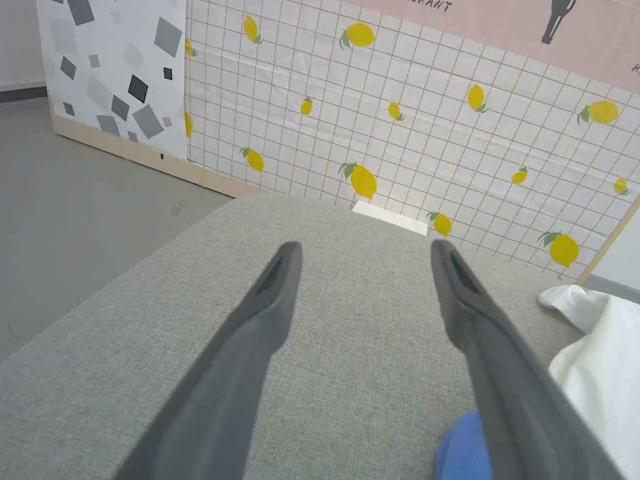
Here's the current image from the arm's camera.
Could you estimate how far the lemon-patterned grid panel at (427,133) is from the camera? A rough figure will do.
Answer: 83 centimetres
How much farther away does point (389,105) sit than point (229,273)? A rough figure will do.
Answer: 52 centimetres
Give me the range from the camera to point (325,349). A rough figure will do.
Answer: 25 centimetres
